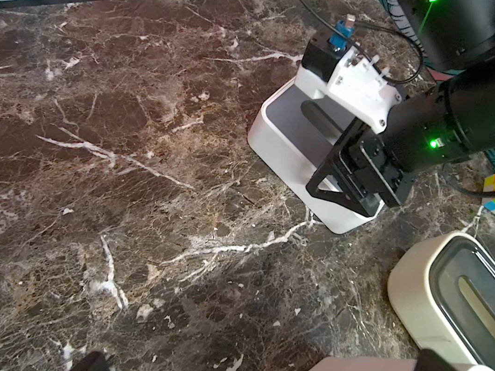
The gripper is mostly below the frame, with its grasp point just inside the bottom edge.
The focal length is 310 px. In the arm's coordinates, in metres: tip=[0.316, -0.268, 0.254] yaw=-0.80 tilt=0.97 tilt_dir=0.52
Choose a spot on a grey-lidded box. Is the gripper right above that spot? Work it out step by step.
Grey-lidded box: at (283, 135)
Where the gripper would land: (175, 358)
Gap right in the image ≈ 0.091 m
Gap up in the image ≈ 0.213 m
Image right, in the arm's axes = (cos(yaw), sin(yaw)) = (cos(-0.80), sin(-0.80)) = (0.697, -0.717)
Image up, in the arm's axes = (-sin(yaw), cos(yaw)) = (0.717, 0.697)
Move = gap right · image right + gap up · image up = 0.091 · (0.697, -0.717) + 0.213 · (0.717, 0.697) = (0.216, 0.083) m
New position = tip + move = (0.316, -0.268) + (0.216, 0.083) = (0.532, -0.185) m
Length of the move = √(0.216² + 0.083²) = 0.231 m
Lined up (within 0.02 m)? 0.231 ≥ 0.02, so no
